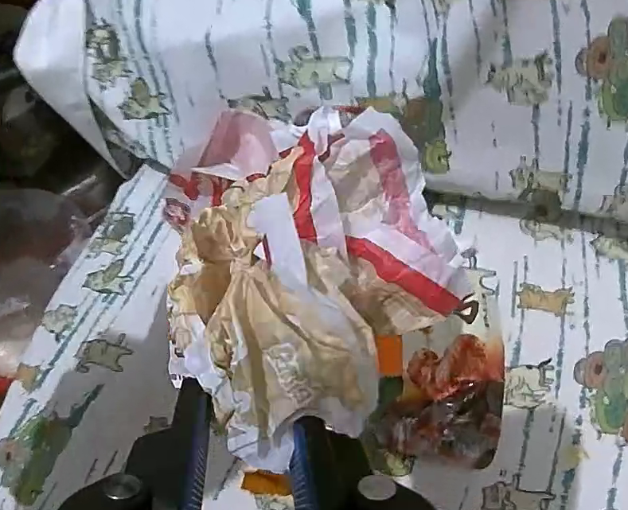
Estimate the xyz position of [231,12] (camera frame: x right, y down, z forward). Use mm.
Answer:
(-57, -185, 336)

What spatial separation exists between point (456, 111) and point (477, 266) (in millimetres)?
112

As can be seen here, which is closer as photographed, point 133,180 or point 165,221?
point 165,221

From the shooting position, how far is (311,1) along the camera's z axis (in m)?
0.32

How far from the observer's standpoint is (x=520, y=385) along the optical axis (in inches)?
11.06

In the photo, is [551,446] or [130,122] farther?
[130,122]

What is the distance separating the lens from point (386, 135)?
0.449 feet

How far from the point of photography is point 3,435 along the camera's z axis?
312mm

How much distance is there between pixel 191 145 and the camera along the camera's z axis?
0.40 meters

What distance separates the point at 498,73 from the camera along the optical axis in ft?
0.87

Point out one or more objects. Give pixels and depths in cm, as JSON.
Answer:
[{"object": "seat cushion", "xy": [601, 334], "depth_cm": 28.8}]

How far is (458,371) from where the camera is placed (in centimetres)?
28.5

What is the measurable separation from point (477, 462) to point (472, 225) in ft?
0.60

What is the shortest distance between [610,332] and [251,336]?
0.930 feet

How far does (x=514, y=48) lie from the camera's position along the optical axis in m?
0.25

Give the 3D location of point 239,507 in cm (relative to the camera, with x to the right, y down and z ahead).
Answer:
(-4.0, 15.0, 26.1)

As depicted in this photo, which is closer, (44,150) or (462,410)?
(462,410)

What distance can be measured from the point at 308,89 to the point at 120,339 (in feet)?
0.79
